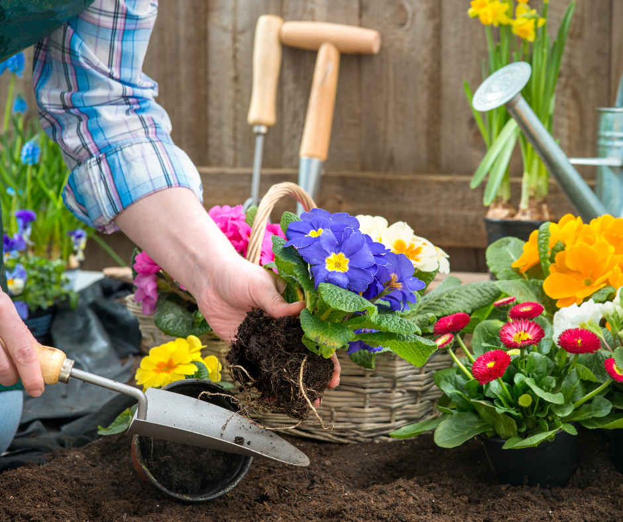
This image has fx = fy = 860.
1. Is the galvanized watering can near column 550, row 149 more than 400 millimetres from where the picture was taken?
yes
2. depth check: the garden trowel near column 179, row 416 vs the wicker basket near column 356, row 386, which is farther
the wicker basket
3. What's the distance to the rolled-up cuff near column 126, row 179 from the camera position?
815 millimetres
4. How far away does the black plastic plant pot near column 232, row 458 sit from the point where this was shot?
778 millimetres
